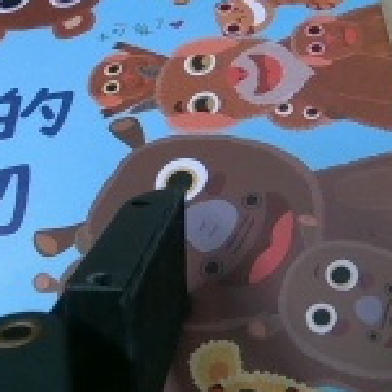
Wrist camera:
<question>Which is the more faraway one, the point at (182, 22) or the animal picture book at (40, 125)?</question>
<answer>point at (182, 22)</answer>
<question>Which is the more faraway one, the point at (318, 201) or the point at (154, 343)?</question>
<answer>point at (318, 201)</answer>
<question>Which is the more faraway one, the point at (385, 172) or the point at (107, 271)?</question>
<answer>point at (385, 172)</answer>
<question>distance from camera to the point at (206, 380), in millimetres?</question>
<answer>88</answer>
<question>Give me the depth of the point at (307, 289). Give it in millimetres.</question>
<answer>93</answer>
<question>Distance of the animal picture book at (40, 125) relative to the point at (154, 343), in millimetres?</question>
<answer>77</answer>
